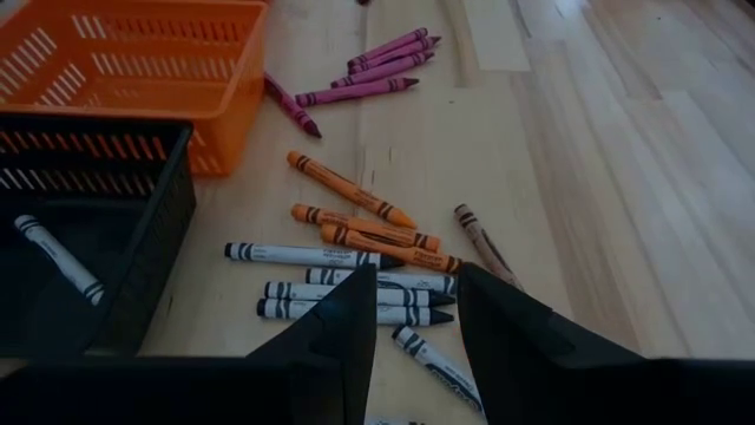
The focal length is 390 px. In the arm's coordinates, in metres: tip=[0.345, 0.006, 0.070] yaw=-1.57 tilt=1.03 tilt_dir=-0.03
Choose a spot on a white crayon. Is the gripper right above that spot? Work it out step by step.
White crayon: pixel (61, 261)
Going straight down, the gripper lands at: (398, 365)
Offset right in the image ≈ -0.165 m
Offset up in the image ≈ 0.044 m
Image right, in the arm's axes = (cos(yaw), sin(yaw)) = (cos(-1.57), sin(-1.57)) = (0.001, -1.000)
Image up, in the arm's axes = (-sin(yaw), cos(yaw)) = (1.000, 0.001)
Move = offset right × image right + offset up × image up = -0.165 × (0.001, -1.000) + 0.044 × (1.000, 0.001) = (0.044, 0.165) m
New position = tip + move = (0.345, 0.006) + (0.044, 0.165) = (0.389, 0.171) m
Distance to move = √(0.044² + 0.165²) = 0.171 m
Lined up (within 0.02 m)? 0.171 ≥ 0.02, so no
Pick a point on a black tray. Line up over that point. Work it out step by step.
Black tray: pixel (83, 189)
Going straight down, the gripper lands at: (398, 365)
Offset right in the image ≈ -0.175 m
Offset up in the image ≈ 0.089 m
Image right, in the arm's axes = (cos(yaw), sin(yaw)) = (cos(-1.57), sin(-1.57)) = (0.001, -1.000)
Image up, in the arm's axes = (-sin(yaw), cos(yaw)) = (1.000, 0.001)
Move = offset right × image right + offset up × image up = -0.175 × (0.001, -1.000) + 0.089 × (1.000, 0.001) = (0.089, 0.175) m
New position = tip + move = (0.345, 0.006) + (0.089, 0.175) = (0.434, 0.181) m
Distance to move = √(0.089² + 0.175²) = 0.196 m
Already lined up (within 0.02 m)? 0.196 ≥ 0.02, so no
